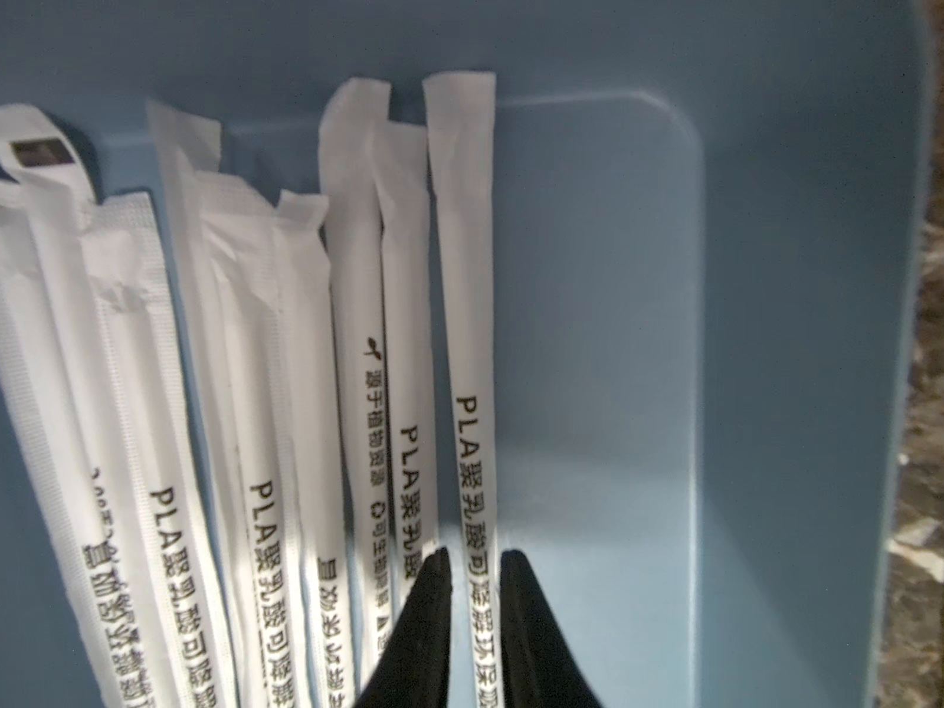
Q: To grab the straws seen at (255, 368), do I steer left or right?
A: left
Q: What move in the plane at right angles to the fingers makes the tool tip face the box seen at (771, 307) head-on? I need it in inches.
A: right: 2.5 inches, up: 2.3 inches
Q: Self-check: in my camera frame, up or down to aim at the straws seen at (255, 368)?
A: up
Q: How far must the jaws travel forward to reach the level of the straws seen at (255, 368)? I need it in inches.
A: about 0.7 inches
